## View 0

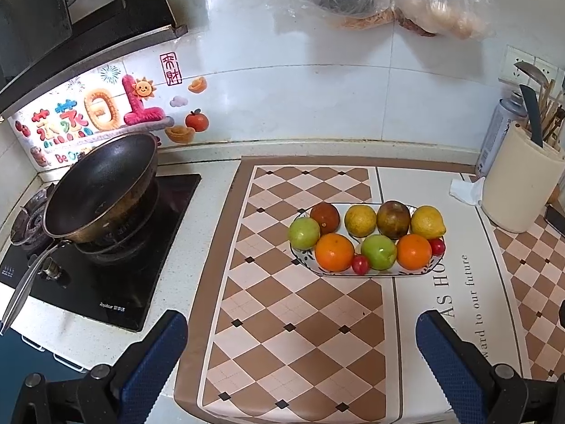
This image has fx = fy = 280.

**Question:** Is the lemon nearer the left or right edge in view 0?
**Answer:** right

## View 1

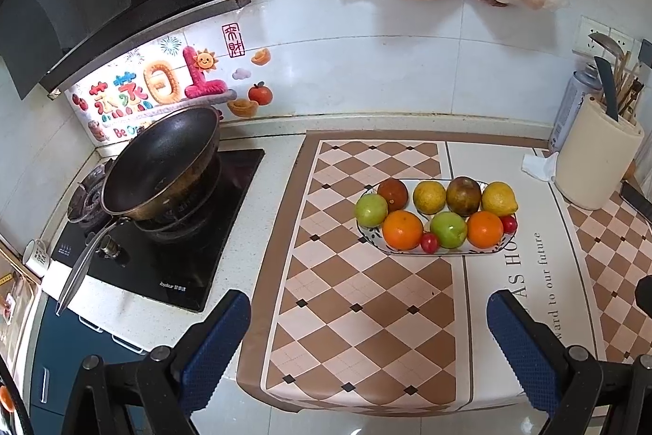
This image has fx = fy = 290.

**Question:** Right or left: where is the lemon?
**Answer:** right

